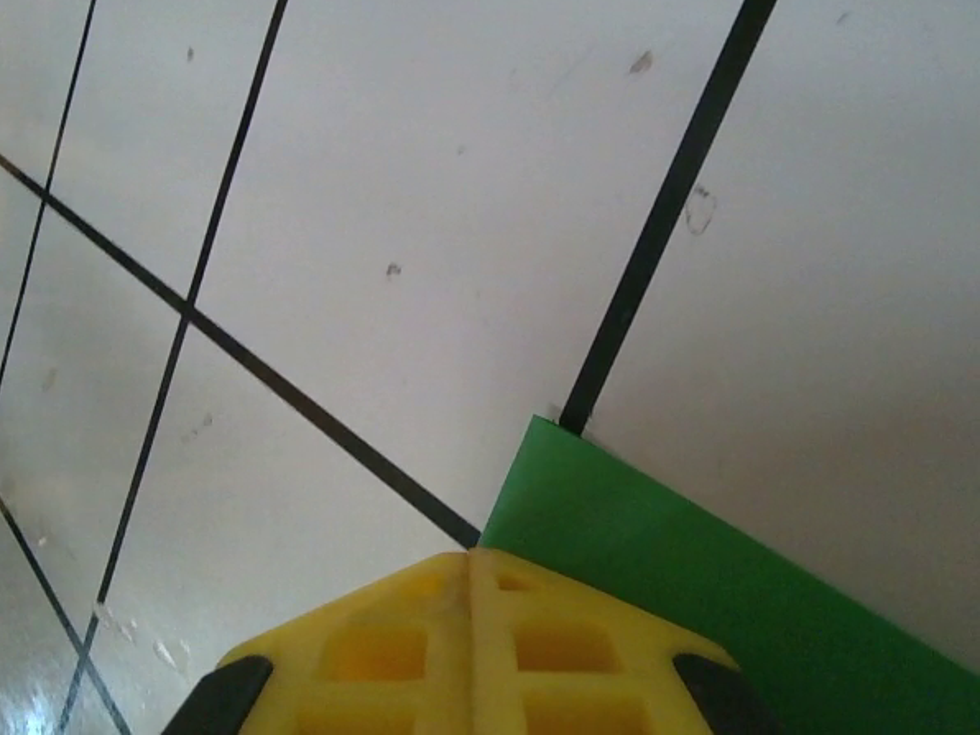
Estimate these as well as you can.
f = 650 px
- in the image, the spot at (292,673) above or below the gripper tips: Below.
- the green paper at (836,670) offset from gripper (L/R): 3.9 cm right.
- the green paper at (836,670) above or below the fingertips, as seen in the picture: Below.
